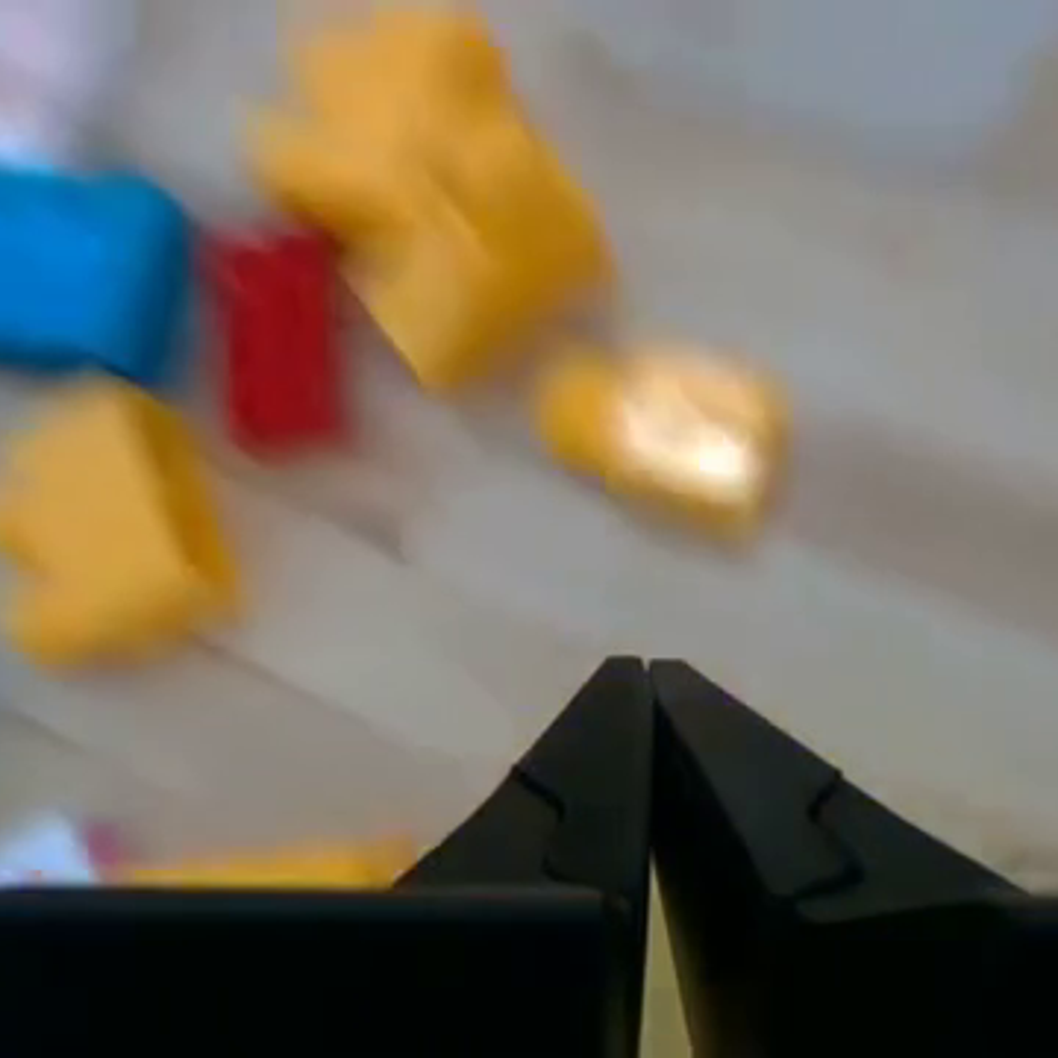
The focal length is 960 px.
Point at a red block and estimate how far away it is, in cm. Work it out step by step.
Position in the image: (268, 268)
Edge pixels: (268, 234), (286, 454)
Size in pixels = sqrt((286 - 268)^2 + (454 - 234)^2) = 221 px
Real size ≈ 6.3 cm
Distance from the camera = focal length * real size / size in pixels = 960 * 6.3 / 221 = 27.4 cm
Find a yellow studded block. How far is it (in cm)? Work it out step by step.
Position in the image: (98, 515)
Edge pixels: (53, 404), (139, 654)
Size in pixels = sqrt((139 - 53)^2 + (654 - 404)^2) = 264 px
Real size ≈ 7.3 cm
Distance from the camera = focal length * real size / size in pixels = 960 * 7.3 / 264 = 26.5 cm
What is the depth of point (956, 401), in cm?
24.1
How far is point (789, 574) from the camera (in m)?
0.241
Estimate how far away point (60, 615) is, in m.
0.247
